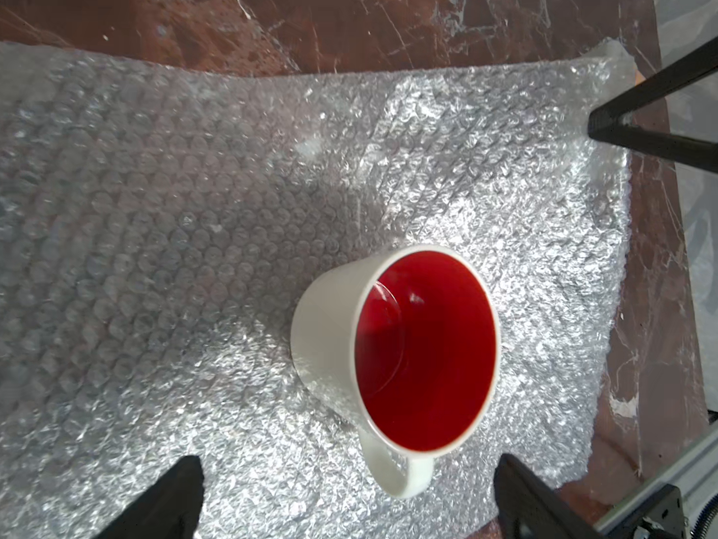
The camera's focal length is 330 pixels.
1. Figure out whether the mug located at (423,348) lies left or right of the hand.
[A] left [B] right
[B]
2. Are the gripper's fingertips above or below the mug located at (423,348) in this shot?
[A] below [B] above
[A]
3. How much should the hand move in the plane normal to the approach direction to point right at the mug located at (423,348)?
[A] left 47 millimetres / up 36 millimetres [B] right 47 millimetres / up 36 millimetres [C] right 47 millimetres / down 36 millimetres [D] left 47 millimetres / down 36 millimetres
[C]
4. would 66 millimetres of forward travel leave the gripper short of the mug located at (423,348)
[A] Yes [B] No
[A]
